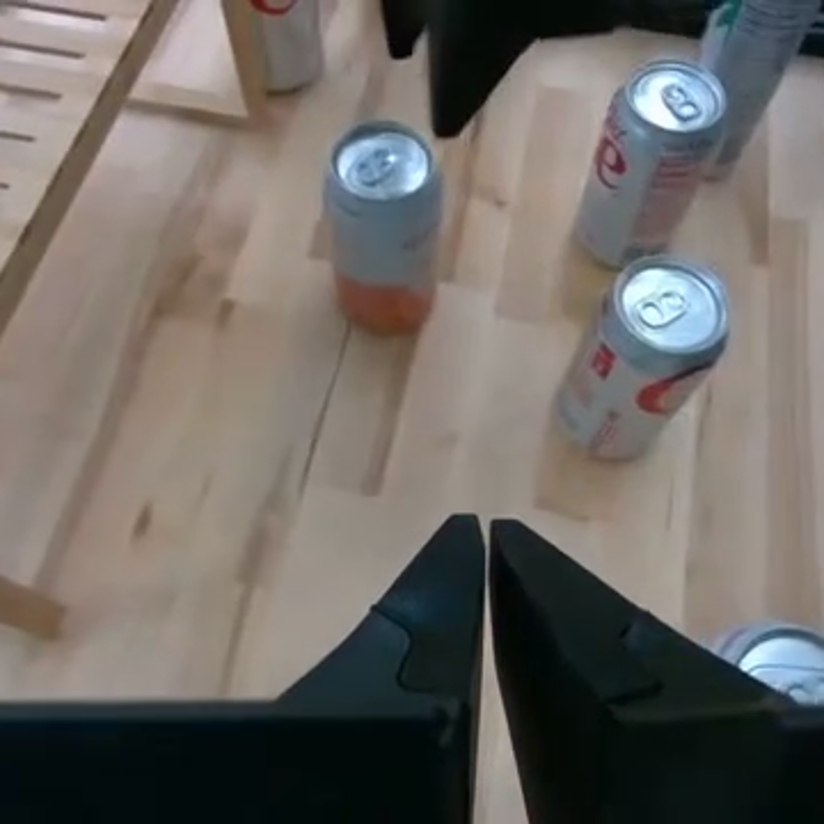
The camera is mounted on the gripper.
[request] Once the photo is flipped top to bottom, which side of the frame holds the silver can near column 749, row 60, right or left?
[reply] right
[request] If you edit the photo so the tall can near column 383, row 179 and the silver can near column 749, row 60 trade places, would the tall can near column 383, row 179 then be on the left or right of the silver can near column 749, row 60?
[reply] right
